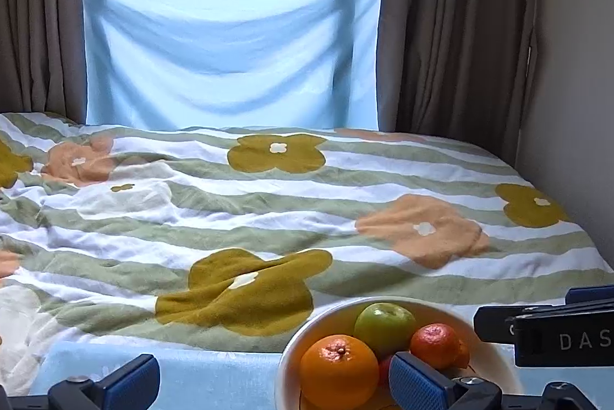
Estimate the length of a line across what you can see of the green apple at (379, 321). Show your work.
Physical size ≈ 4.7 cm
Opposite edges: (365, 308), (407, 347)
Size in pixels = sqrt((407 - 365)^2 + (347 - 308)^2) = 57 px
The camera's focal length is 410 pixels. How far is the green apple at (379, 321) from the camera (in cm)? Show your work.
Distance from the camera = focal length * physical size / size in pixels = 410 * 4.7 / 57 = 33.8 cm
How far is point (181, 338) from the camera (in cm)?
59.0
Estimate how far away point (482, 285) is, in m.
0.694
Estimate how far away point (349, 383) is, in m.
0.282
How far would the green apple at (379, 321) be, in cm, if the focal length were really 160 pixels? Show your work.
Distance from the camera = focal length * physical size / size in pixels = 160 * 4.7 / 57 = 13.2 cm
